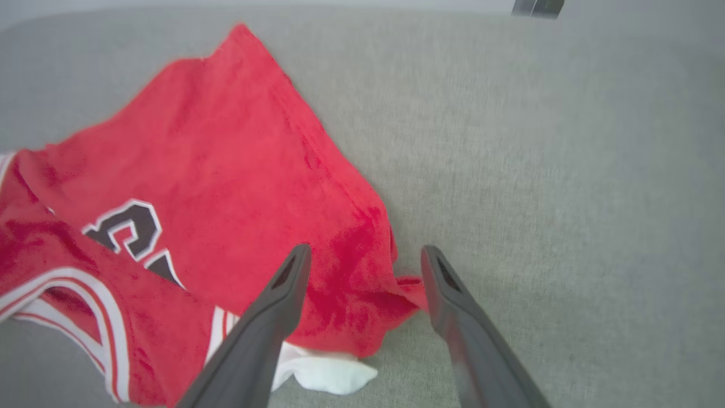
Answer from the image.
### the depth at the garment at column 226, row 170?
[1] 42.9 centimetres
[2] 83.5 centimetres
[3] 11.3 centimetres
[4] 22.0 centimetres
[4] 22.0 centimetres

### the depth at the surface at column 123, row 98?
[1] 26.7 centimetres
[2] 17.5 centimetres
[1] 26.7 centimetres

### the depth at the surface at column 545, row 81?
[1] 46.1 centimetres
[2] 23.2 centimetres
[2] 23.2 centimetres

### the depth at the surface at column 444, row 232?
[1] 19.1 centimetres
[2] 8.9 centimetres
[1] 19.1 centimetres

